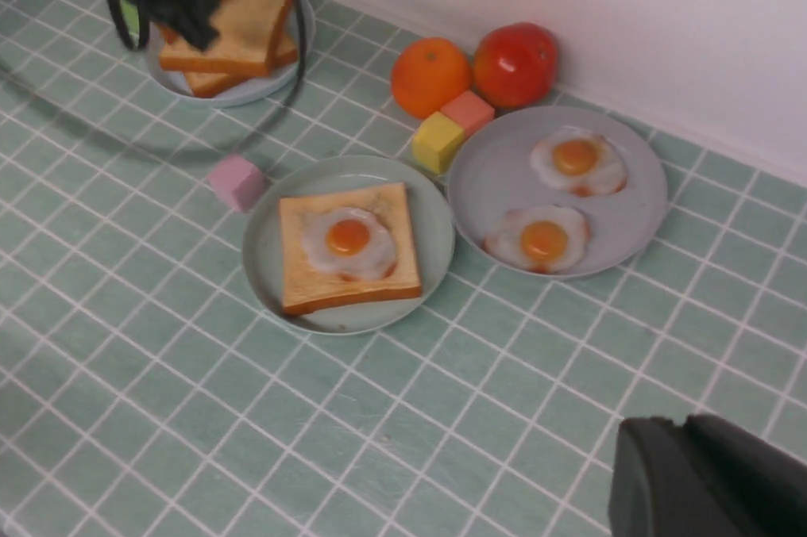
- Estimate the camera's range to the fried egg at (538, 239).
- 62.2 centimetres or so.
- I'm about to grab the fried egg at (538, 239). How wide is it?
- 8.8 centimetres wide.
